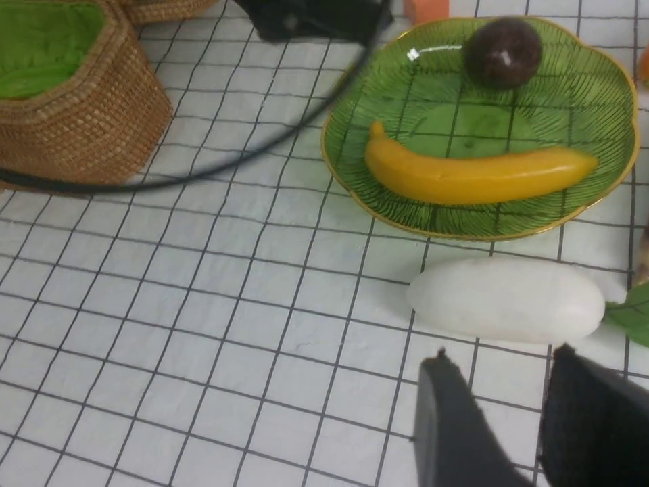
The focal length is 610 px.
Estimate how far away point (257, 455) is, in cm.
44.5
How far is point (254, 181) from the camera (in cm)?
58.2
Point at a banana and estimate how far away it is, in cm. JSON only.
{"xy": [503, 178], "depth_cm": 47.5}
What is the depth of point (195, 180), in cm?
60.0
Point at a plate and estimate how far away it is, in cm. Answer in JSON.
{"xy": [452, 119], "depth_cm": 56.3}
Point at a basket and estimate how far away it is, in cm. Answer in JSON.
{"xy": [76, 136], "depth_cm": 55.2}
